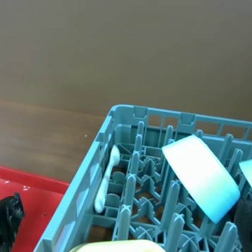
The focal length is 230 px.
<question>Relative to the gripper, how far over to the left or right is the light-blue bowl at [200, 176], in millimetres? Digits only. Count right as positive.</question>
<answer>82</answer>
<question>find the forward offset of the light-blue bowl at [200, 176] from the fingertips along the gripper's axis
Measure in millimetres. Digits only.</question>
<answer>140</answer>
